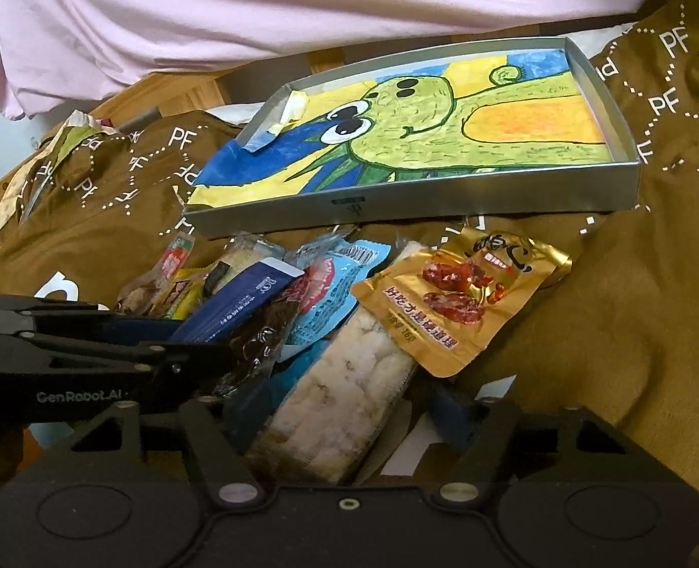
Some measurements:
How far off is pixel x=387, y=469 from whoever took this picture?
122 mm

Where in the image do you see a pink sheet, and how far from the camera (in millimeters)?
x=294, y=0, 355 mm

Find the tray. Give the pixel, then the depth in millimeters.
x=614, y=114, 190 mm

How far is pixel x=31, y=286 from me, looking through this camera?
278 mm

Where in the image can you see the gold packet?
x=455, y=298

Where in the image do you see the rice bar, and how far from the camera (in millimeters)?
x=339, y=390, 138 mm

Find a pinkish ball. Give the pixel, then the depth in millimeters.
no pinkish ball visible

